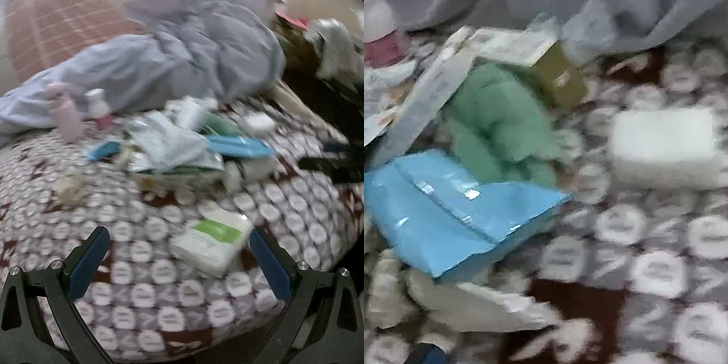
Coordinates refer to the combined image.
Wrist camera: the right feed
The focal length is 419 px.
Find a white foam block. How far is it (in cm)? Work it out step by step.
Pixel: (665, 148)
Opposite edges: (608, 150), (724, 147)
Size in pixels = √((724 − 608)² + (150 − 147)²) = 116 px
Physical size ≈ 6.0 cm
Distance = focal length × physical size / size in pixels = 419 × 6.0 / 116 = 21.7 cm
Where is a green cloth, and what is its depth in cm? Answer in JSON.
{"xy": [500, 127], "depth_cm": 23.2}
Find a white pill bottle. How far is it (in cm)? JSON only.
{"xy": [373, 18], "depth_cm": 34.8}
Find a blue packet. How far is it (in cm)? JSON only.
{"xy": [457, 220], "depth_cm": 17.7}
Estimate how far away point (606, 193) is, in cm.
23.2
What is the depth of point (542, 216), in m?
0.19
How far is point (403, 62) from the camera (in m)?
0.40
